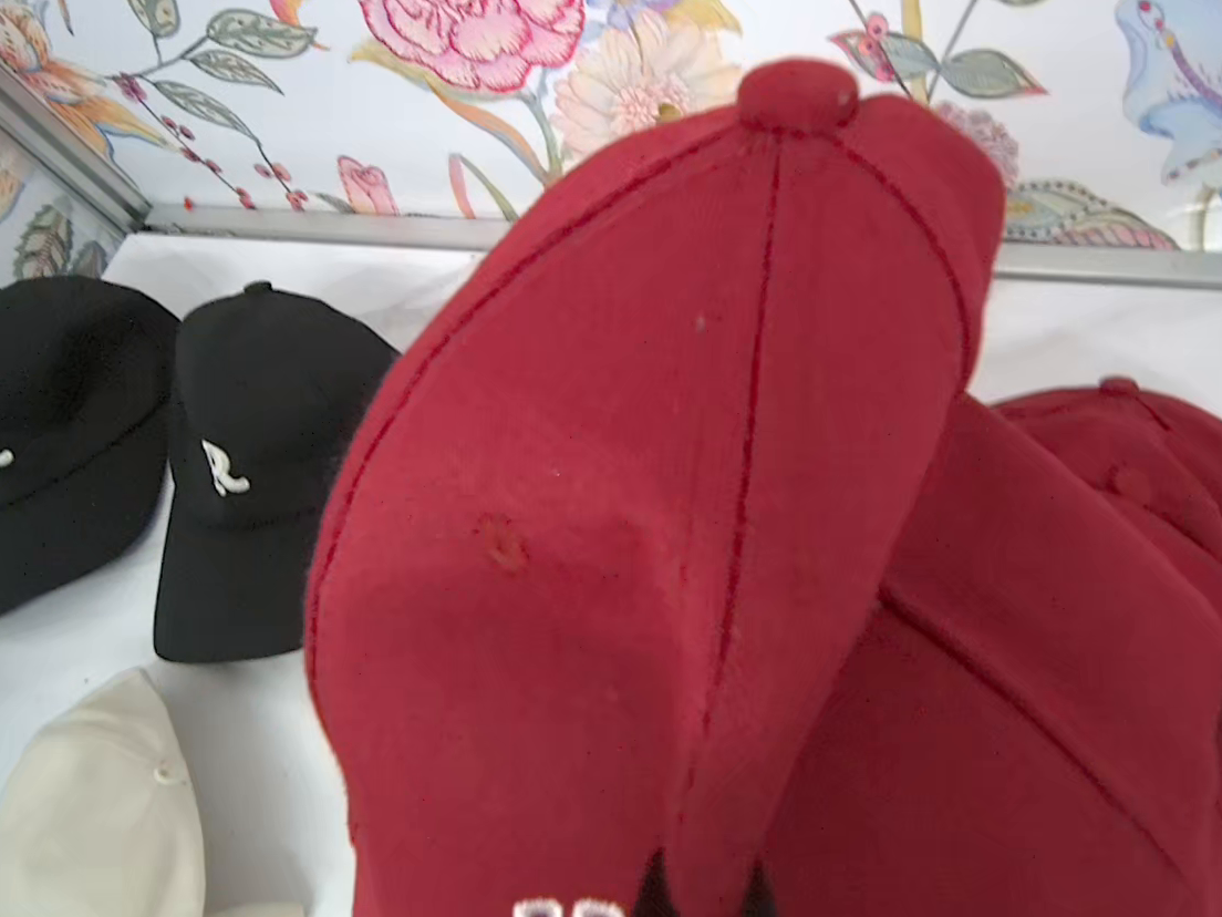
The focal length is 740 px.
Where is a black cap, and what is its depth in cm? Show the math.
Location: (41, 380)
Edges: (28, 279), (84, 573)
Span in pixels = √((84 − 28)² + (573 − 279)²) = 299 px
Physical span ≈ 19.1 cm
Depth = focal length × physical span ÷ span in pixels = 740 × 19.1 ÷ 299 = 47.3 cm
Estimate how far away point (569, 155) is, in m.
0.524
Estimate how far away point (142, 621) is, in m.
0.485
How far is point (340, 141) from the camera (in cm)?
56.5
